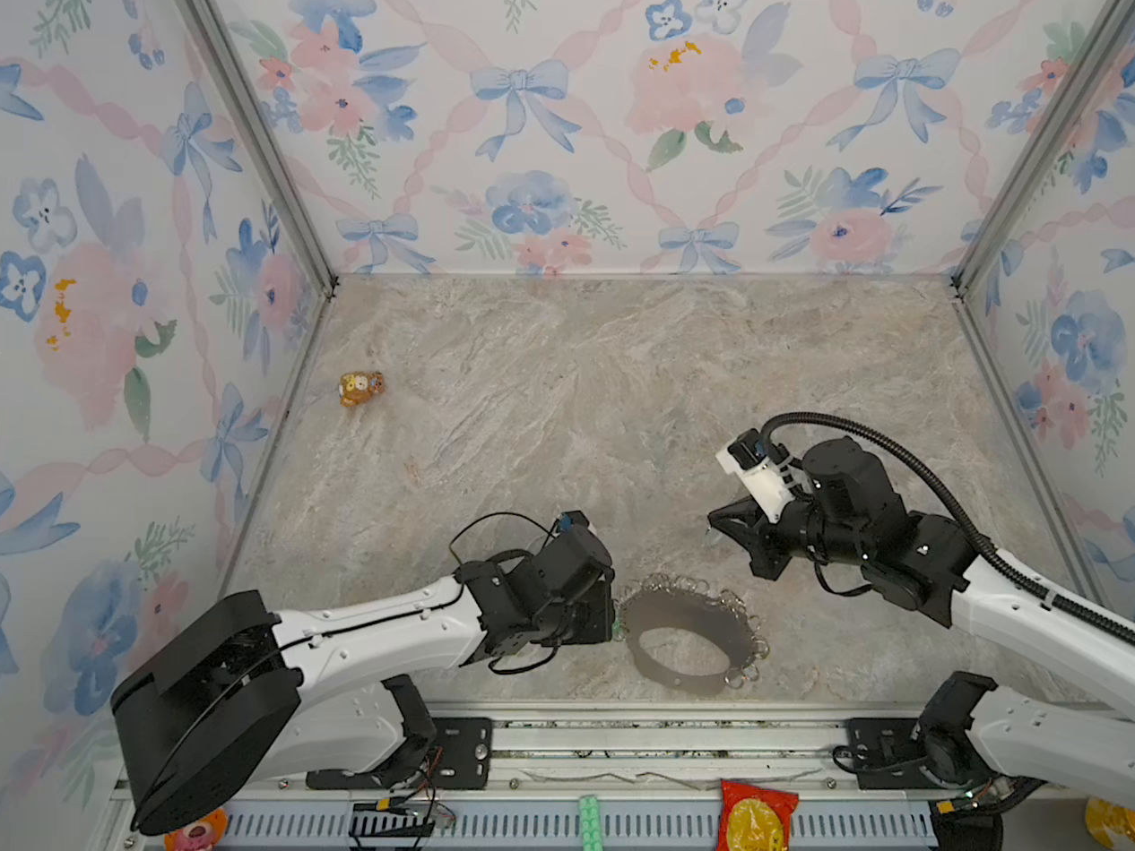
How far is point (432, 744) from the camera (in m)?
0.68
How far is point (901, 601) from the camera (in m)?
0.58
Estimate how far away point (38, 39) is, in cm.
62.8
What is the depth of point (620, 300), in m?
1.21
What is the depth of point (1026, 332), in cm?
110.4
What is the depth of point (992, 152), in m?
1.06
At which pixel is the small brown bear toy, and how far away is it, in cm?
(354, 388), 104.0 cm
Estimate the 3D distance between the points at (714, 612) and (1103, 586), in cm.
55.6
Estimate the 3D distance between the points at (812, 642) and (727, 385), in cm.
39.9
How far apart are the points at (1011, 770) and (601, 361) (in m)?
0.73
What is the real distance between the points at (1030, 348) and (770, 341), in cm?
41.5
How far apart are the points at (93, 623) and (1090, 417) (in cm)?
126.8
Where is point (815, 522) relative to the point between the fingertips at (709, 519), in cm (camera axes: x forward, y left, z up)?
-11.6, -8.8, 2.6
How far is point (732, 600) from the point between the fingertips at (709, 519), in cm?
15.5
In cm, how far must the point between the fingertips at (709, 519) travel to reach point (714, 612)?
16.0
